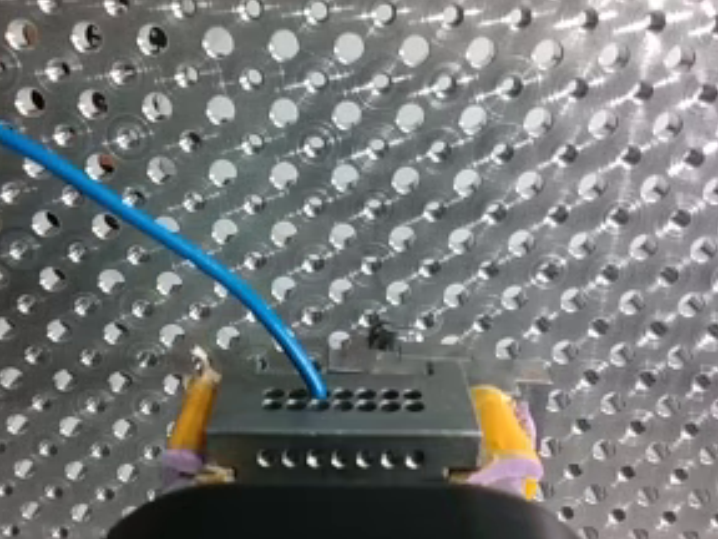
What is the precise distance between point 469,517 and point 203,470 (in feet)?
0.160

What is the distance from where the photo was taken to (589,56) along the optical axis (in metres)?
0.233

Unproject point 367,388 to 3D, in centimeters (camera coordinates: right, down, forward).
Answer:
(0.1, 1.9, 12.2)

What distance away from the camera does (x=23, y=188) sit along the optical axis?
9.76 inches

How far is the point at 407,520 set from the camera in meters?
0.078

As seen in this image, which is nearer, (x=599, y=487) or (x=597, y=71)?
(x=597, y=71)

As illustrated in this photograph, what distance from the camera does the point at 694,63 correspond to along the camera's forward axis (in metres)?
0.235

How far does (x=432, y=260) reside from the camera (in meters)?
0.260

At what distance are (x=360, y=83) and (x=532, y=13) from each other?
5.5 centimetres

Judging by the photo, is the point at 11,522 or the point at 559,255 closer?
the point at 559,255

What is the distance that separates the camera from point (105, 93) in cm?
23.6

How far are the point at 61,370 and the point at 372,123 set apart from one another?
0.144 metres

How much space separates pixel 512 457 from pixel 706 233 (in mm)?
173

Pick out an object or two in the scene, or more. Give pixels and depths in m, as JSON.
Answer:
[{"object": "connector", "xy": [345, 420], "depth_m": 0.113}]

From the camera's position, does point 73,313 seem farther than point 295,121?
Yes

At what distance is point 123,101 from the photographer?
0.237 metres

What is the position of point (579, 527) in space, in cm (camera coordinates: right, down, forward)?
(8.7, 10.2, 29.6)

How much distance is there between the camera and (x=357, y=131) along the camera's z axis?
0.790 ft
